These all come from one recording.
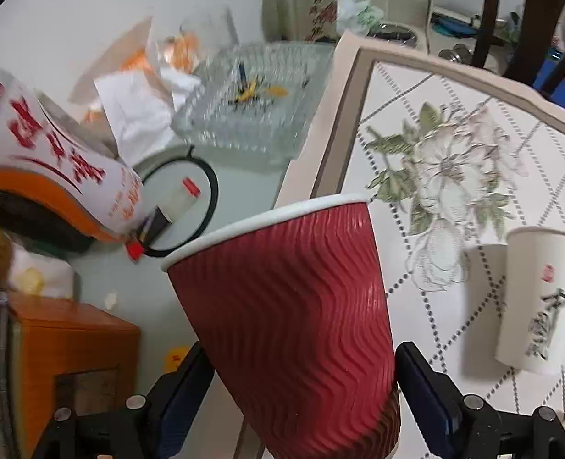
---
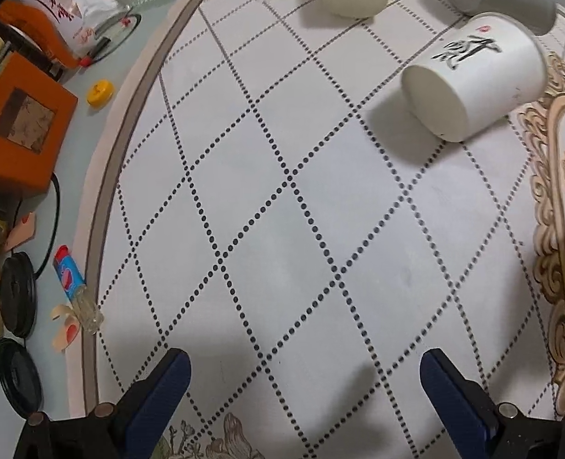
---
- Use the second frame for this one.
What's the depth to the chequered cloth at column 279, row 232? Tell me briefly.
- About 15.7cm.
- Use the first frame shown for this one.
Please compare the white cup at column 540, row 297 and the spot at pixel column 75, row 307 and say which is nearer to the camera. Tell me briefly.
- Should be the white cup at column 540, row 297.
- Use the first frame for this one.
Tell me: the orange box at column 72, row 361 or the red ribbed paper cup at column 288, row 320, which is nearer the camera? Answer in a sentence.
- The closer one is the red ribbed paper cup.
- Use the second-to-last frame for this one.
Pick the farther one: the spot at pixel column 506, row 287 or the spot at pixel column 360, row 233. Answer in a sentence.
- The spot at pixel column 506, row 287 is the more distant one.
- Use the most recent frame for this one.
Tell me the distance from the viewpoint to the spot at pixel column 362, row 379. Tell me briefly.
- Looks like 13.2cm.
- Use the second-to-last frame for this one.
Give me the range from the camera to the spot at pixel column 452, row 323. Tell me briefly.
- 16.1cm from the camera.
